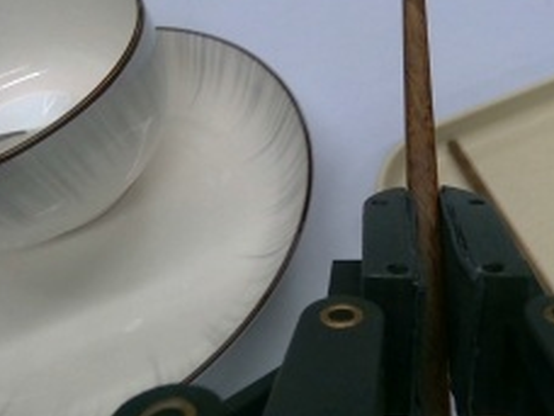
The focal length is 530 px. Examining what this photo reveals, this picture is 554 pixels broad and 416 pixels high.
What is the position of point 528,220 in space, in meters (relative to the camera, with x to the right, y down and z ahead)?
(0.093, 0.005, 0.183)

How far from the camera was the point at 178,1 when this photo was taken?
0.313 m

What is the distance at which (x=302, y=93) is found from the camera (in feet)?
0.817

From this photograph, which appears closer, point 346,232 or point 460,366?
point 460,366

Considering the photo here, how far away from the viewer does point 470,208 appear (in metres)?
0.090

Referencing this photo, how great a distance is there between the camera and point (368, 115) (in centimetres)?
23.3

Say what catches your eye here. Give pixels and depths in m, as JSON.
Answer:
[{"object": "bowl", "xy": [37, 69], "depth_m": 0.230}]

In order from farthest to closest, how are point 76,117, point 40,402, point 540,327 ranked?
point 40,402, point 76,117, point 540,327

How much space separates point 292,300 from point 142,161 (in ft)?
0.234

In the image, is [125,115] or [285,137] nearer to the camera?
[125,115]

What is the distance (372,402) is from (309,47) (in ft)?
0.775

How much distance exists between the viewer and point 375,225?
0.086 m

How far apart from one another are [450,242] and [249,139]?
0.492 feet

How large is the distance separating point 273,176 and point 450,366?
0.135 m

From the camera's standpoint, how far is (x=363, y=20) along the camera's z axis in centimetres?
27.1

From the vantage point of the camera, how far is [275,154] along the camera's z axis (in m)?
0.209

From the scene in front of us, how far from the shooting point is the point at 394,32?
0.261 metres

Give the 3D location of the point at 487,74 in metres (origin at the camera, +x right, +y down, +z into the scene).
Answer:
(0.097, -0.062, 0.232)
